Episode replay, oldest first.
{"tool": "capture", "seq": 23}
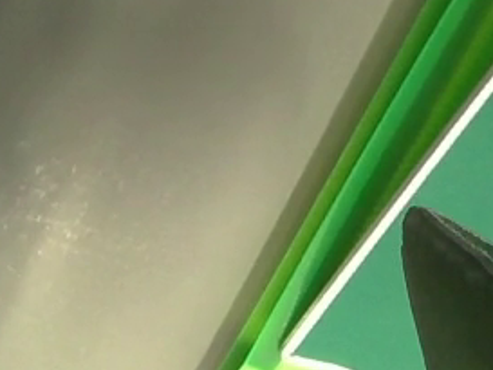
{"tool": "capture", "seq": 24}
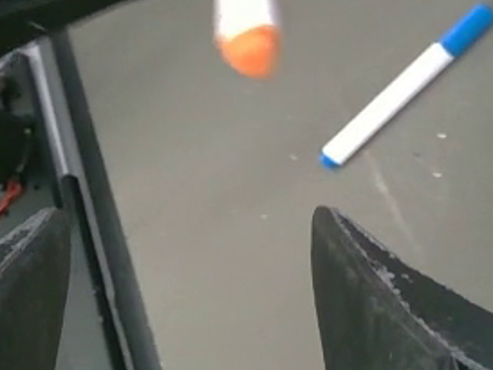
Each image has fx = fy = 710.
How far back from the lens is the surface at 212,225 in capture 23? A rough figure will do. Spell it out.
Twenty centimetres.
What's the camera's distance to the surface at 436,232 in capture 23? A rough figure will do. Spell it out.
Thirteen centimetres.
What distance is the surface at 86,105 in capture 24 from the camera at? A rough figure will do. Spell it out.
Fifty-eight centimetres.
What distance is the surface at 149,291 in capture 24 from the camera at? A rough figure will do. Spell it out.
Forty-eight centimetres.
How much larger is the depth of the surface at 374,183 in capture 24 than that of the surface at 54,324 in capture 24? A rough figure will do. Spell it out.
Twenty-seven centimetres.
